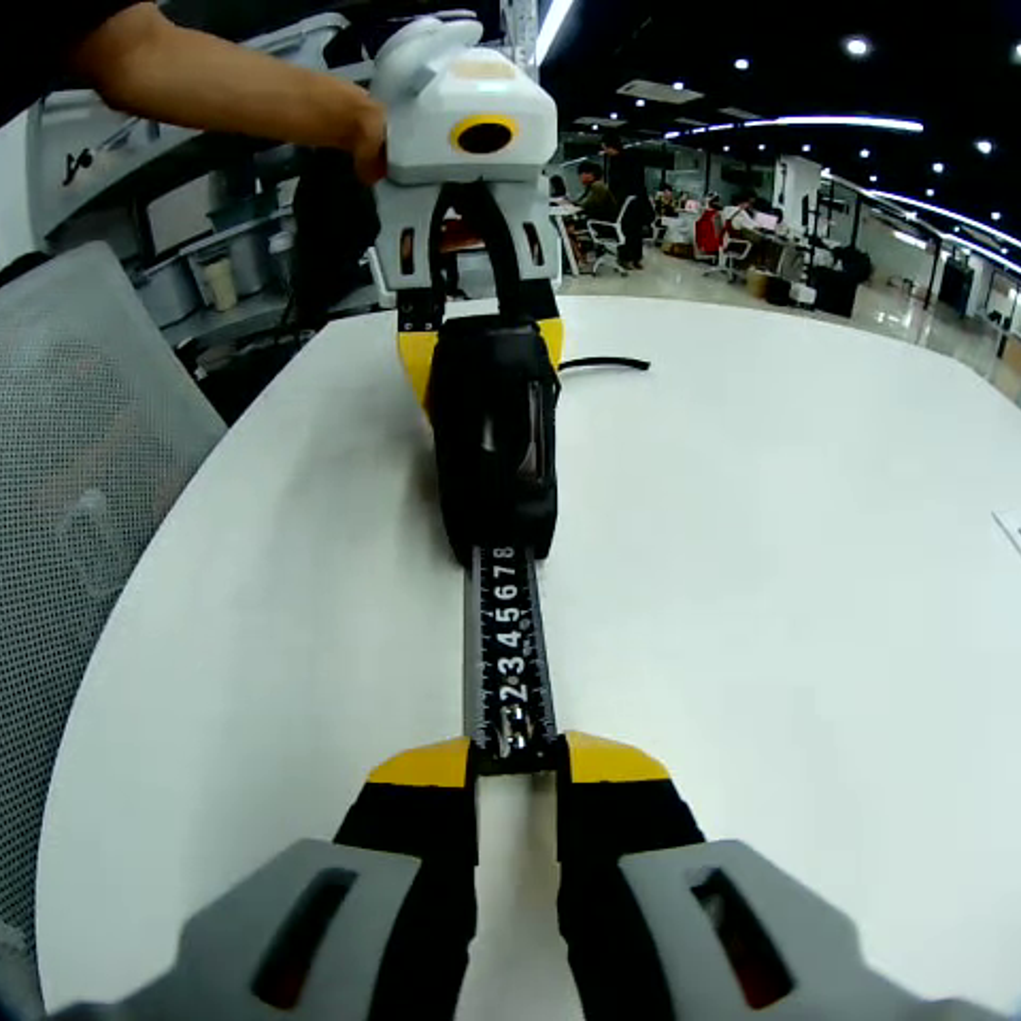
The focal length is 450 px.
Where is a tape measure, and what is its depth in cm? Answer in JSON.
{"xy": [511, 724], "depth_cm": 11.7}
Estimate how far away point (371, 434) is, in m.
0.267
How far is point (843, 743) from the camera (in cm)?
11.6
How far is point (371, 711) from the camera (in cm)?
13.7
